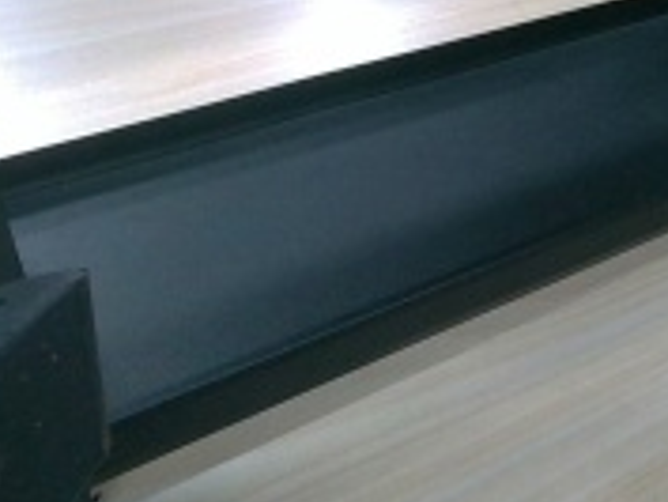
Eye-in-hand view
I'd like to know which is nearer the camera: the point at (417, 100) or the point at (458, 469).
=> point at (458, 469)
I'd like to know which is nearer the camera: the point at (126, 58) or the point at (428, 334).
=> point at (428, 334)
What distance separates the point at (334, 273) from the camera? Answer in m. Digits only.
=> 0.200
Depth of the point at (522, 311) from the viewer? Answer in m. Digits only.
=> 0.195
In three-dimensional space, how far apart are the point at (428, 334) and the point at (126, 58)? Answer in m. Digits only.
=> 0.202
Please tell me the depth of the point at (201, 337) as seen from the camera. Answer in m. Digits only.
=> 0.184
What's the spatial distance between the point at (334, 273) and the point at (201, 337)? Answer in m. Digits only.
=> 0.035
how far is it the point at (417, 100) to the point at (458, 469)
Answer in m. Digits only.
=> 0.150
